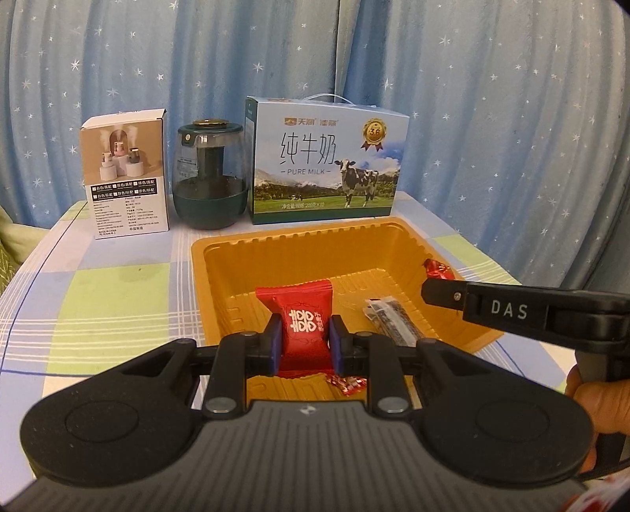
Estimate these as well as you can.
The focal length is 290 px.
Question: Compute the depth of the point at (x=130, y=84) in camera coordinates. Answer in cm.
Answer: Around 57.7cm.

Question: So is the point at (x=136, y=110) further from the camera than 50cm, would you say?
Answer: Yes.

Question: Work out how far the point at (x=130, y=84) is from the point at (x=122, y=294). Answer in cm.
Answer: Around 60.5cm.

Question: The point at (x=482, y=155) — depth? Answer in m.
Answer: Around 0.698m.

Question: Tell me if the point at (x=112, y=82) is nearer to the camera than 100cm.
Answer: Yes.

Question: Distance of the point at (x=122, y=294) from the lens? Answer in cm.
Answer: Around 30.7cm.

